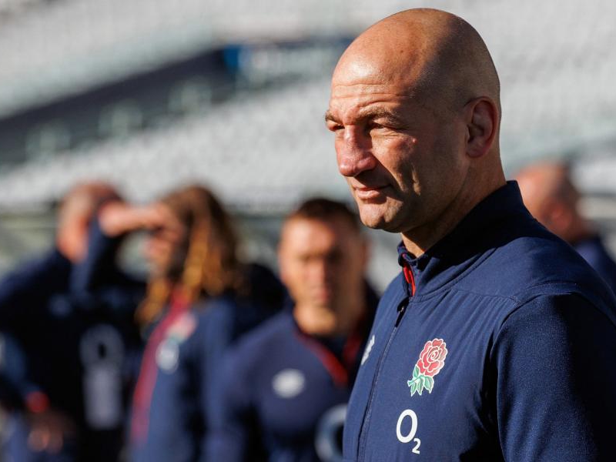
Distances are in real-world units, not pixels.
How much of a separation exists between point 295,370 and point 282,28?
2470 cm

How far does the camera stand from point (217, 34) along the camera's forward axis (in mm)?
30931

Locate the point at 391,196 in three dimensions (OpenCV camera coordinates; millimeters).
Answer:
(128, -52, 3139)

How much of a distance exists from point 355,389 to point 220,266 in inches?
169

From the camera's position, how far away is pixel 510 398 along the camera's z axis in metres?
2.75

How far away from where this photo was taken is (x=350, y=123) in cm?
319

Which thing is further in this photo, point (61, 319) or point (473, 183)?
point (61, 319)

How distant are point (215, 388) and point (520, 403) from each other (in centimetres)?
443

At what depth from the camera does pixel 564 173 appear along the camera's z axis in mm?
7618

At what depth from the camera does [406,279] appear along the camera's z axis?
11.4 feet

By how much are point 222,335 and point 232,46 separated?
78.5ft

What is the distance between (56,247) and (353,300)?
9.42 ft

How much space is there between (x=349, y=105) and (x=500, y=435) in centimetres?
65

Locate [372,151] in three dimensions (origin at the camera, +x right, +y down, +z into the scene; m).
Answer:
(0.10, -0.12, 3.15)

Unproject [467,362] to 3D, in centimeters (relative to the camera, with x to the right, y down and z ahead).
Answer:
(22, 18, 284)

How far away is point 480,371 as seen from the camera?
2798 mm

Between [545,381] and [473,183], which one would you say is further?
[473,183]

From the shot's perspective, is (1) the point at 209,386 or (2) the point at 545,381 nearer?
(2) the point at 545,381

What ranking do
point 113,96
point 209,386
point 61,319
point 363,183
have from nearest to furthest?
point 363,183 < point 209,386 < point 61,319 < point 113,96

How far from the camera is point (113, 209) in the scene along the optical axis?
9.03 m

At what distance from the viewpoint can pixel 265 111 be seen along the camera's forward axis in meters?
27.2

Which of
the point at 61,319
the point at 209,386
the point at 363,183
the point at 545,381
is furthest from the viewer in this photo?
the point at 61,319

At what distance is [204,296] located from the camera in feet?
25.8
